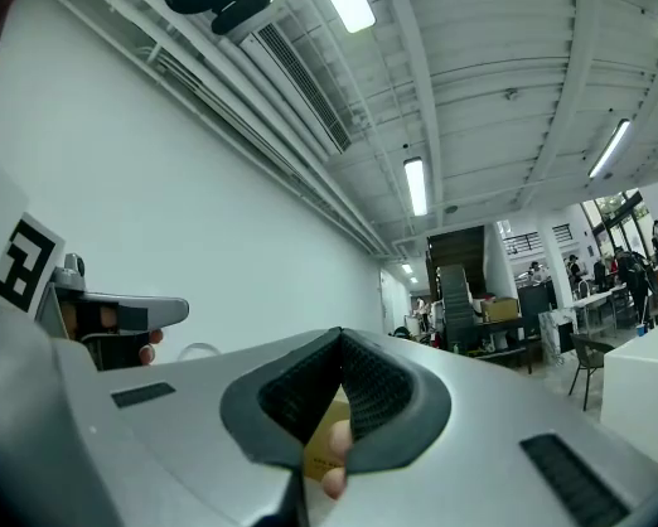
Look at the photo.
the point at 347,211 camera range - 241 centimeters.
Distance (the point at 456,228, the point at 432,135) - 214 centimeters.
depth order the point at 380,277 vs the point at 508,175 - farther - The point at 380,277.
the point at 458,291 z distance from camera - 278 centimeters.
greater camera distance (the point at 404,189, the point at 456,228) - The point at 456,228.
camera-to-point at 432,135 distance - 131 centimeters.
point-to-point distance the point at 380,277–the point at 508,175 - 305 centimeters.
